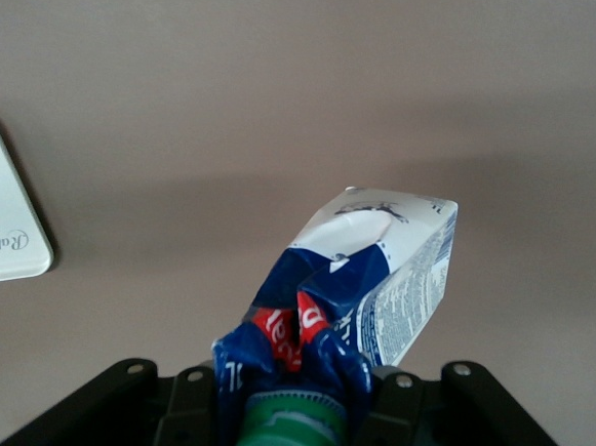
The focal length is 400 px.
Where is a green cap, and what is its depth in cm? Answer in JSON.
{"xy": [283, 417], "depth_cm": 9.9}
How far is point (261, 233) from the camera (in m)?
0.505
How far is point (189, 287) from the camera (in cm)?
53.4
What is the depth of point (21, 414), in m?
0.619
